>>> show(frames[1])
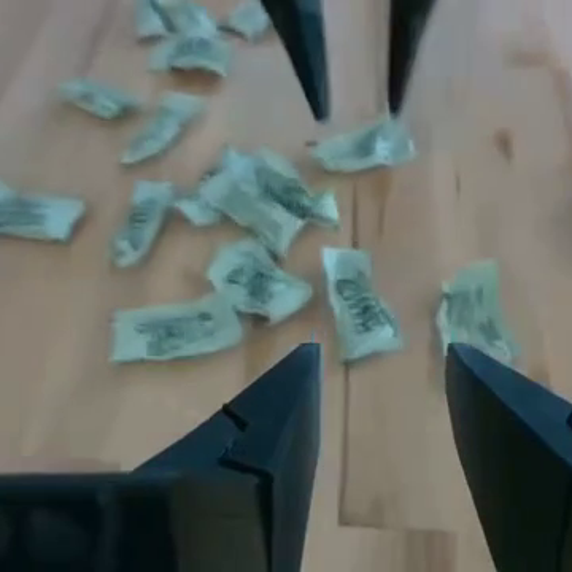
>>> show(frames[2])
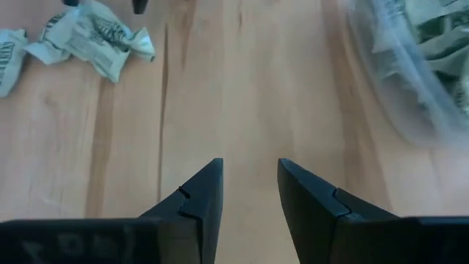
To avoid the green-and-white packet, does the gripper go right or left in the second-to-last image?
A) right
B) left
A
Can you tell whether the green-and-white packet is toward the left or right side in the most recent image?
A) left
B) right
A
